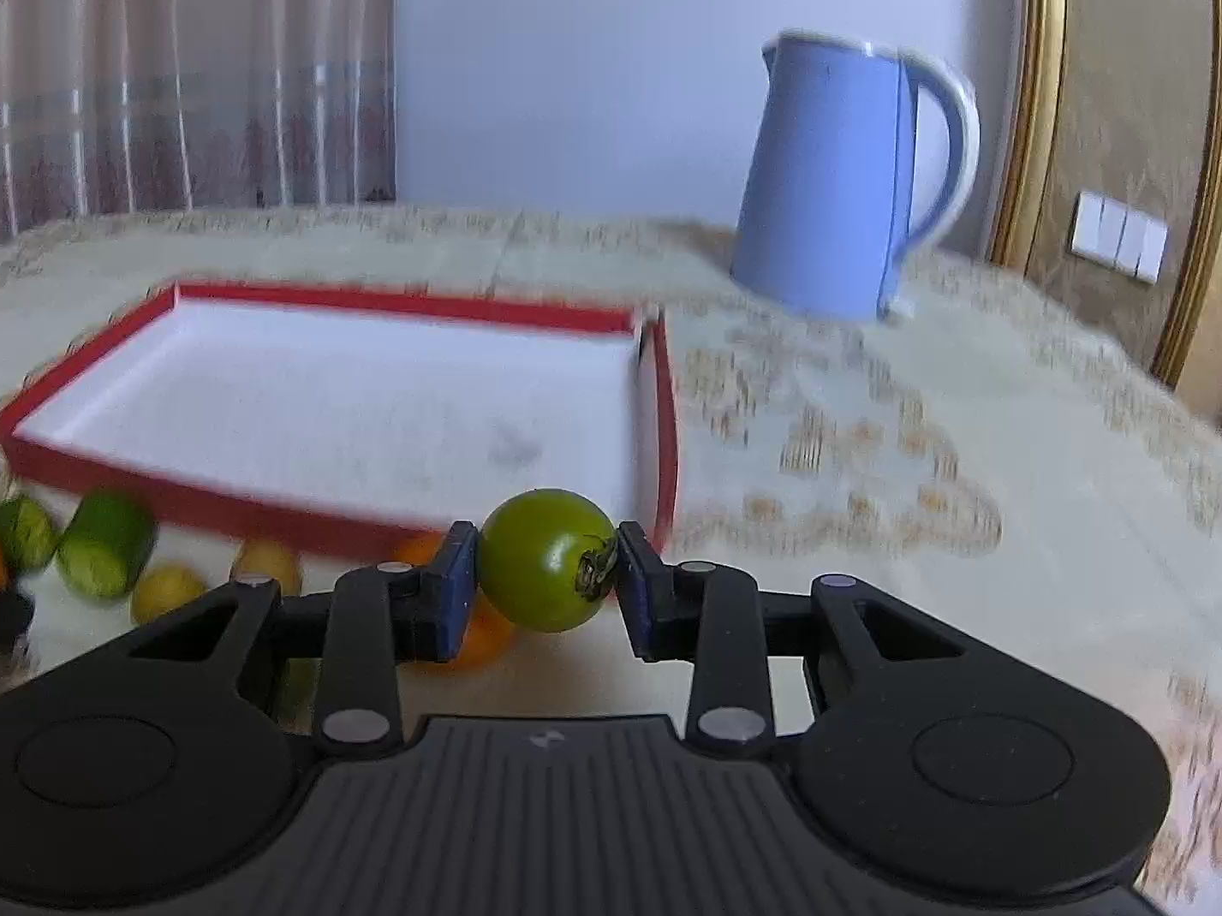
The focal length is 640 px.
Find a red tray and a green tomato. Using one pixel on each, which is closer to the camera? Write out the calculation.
Red tray: at (123, 474), depth ≈ 21.0 cm
Green tomato: at (547, 557), depth ≈ 12.5 cm
Comparison: 12.5 < 21.0
Closer to the camera: green tomato
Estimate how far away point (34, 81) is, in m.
0.663
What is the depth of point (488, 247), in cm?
56.7
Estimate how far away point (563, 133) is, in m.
1.156
